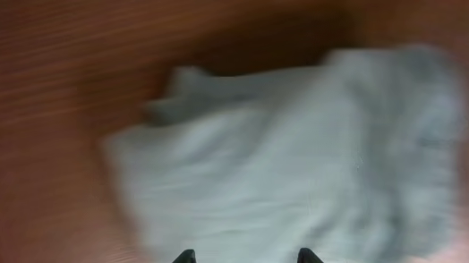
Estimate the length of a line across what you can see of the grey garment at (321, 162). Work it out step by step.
True size ≈ 26.4 cm
Edge pixels: (125, 208), (464, 130)
Size in the image = √((464 − 125)² + (208 − 130)²) = 348 px
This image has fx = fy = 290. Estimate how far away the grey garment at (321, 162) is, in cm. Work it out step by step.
Depth = focal length × true size ÷ size in the image = 290 × 26.4 ÷ 348 = 22.0 cm
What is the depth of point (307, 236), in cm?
23.5
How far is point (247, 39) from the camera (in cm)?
19.7
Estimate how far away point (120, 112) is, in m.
0.21
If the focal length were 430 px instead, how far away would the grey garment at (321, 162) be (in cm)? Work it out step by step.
Depth = focal length × true size ÷ size in the image = 430 × 26.4 ÷ 348 = 32.6 cm
